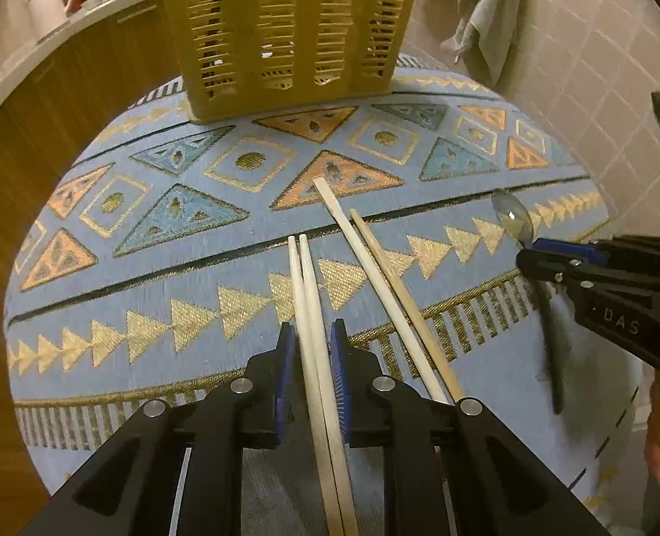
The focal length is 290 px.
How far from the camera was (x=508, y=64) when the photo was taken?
1.225ft

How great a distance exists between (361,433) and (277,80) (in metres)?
0.221

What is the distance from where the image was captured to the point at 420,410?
0.067 meters

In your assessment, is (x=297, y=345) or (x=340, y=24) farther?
(x=340, y=24)

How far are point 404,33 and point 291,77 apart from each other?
105 millimetres

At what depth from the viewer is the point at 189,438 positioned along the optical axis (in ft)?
0.198

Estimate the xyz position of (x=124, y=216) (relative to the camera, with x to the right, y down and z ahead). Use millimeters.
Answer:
(-132, -33, 147)

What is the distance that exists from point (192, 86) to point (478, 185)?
225 mm

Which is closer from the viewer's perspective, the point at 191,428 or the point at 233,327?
the point at 191,428

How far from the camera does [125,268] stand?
0.134 meters

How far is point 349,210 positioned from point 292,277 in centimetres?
5.4

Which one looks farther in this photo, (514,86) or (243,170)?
(514,86)

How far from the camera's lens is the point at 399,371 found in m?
0.129

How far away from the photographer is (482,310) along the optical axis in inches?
5.78

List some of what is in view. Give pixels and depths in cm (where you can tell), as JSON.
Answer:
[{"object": "hanging towel", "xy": [486, 14]}, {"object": "blue patterned tablecloth", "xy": [175, 241], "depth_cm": 14.4}, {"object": "yellow slotted utensil basket", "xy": [286, 33], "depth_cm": 14.3}]

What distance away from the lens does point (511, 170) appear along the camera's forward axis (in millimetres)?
206

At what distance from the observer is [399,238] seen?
0.526ft

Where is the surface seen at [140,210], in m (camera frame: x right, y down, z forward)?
(-0.121, -0.037, 0.150)
